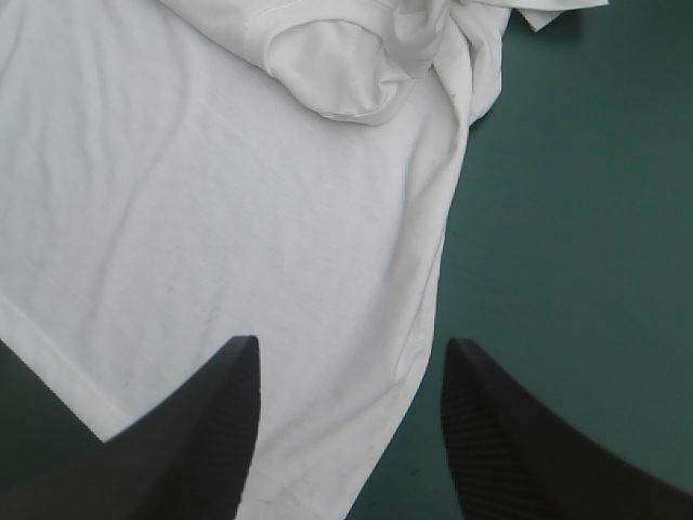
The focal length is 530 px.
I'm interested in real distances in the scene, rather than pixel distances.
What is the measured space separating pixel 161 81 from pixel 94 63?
0.054m

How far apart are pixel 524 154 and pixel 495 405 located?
31.5 centimetres

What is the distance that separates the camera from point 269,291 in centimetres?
35.9

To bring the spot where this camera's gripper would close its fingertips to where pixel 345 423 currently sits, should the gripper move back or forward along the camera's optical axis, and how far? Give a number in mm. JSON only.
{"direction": "forward", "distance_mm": 215}

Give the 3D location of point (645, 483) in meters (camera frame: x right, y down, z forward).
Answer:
(0.038, 0.031, 0.068)

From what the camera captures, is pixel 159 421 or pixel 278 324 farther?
pixel 278 324

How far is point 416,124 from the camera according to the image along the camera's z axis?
1.223ft

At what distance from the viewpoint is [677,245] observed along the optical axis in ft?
1.171

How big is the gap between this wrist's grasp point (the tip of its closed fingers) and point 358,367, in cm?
22.8

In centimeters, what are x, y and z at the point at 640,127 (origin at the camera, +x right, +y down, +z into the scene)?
(20.4, -7.5, 37.4)

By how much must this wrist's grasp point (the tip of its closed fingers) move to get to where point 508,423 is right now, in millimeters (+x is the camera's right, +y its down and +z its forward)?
(24, -3, -39)

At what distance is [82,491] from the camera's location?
0.063 meters

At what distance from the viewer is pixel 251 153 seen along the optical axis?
0.382m

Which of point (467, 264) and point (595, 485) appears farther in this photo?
point (467, 264)

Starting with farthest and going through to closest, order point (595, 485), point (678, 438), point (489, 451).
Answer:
1. point (678, 438)
2. point (489, 451)
3. point (595, 485)

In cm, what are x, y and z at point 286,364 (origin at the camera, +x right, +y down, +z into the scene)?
(-3.8, 8.5, 34.9)

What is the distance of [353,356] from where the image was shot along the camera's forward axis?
1.136ft

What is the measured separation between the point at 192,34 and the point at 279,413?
0.920 ft

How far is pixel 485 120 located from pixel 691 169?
141 mm

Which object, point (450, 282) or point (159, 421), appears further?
point (450, 282)

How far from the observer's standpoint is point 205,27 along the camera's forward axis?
1.312ft

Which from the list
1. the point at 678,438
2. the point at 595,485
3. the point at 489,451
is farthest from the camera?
the point at 678,438

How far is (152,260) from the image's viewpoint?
37.0cm

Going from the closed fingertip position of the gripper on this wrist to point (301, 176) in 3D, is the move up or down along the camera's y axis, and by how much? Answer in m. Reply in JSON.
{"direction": "up", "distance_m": 0.074}

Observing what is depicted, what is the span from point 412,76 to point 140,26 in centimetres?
20.8

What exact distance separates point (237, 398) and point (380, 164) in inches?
11.30

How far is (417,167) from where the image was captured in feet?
1.214
